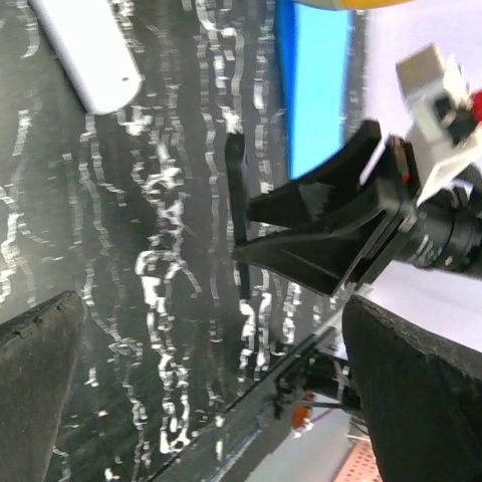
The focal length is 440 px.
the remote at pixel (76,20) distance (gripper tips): 0.205 meters.
